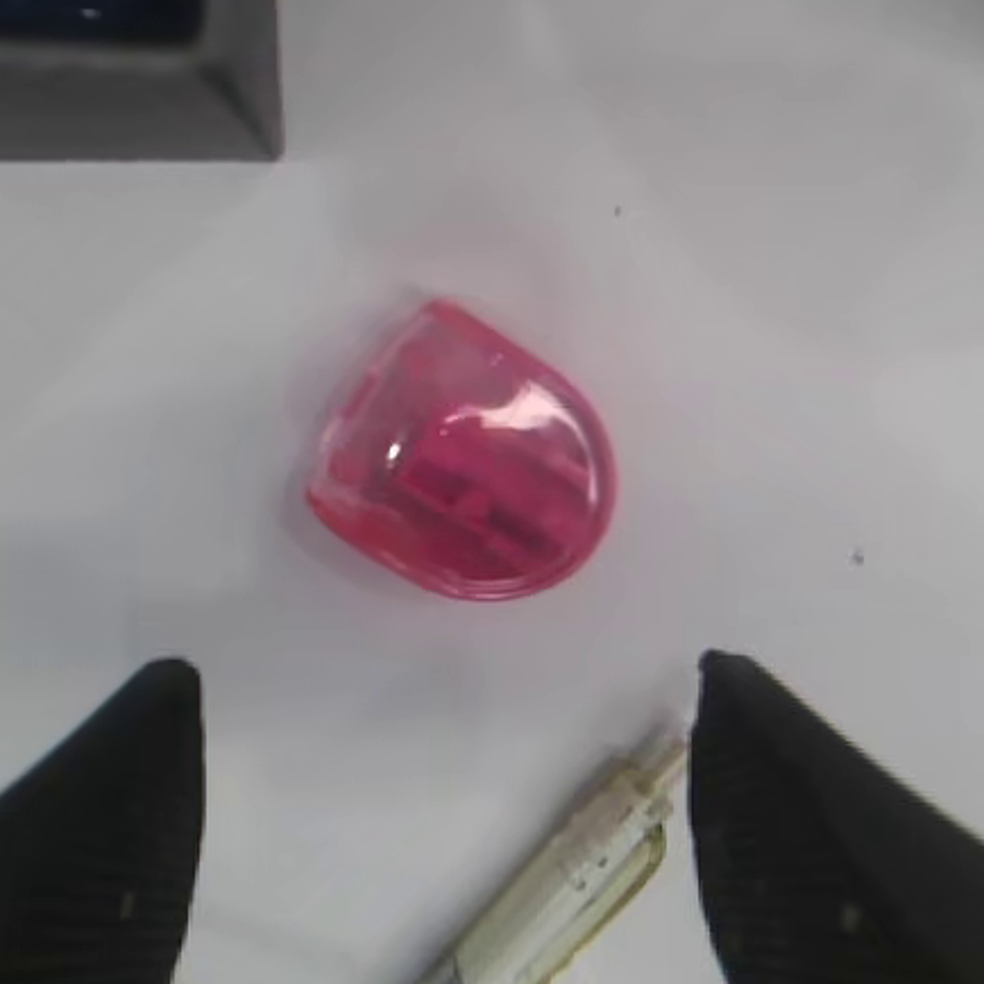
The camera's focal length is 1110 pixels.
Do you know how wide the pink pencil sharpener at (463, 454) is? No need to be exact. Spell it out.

Four centimetres.

